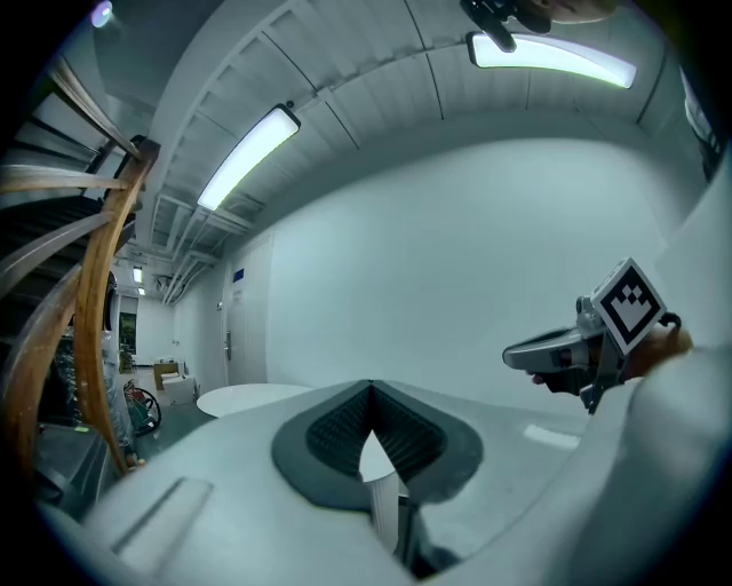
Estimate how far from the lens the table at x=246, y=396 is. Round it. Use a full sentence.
Seen from the camera, the table at x=246, y=396 lies at a depth of 30 in.

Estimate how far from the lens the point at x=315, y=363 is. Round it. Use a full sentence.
Seen from the camera, the point at x=315, y=363 lies at a depth of 40 in.

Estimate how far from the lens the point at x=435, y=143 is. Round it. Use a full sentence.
Seen from the camera, the point at x=435, y=143 lies at a depth of 33 in.

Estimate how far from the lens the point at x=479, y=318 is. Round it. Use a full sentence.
Seen from the camera, the point at x=479, y=318 lies at a depth of 26 in.

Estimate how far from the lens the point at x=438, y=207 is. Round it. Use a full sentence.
Seen from the camera, the point at x=438, y=207 lies at a depth of 32 in.

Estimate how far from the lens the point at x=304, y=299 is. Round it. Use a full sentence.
Seen from the camera, the point at x=304, y=299 lies at a depth of 44 in.

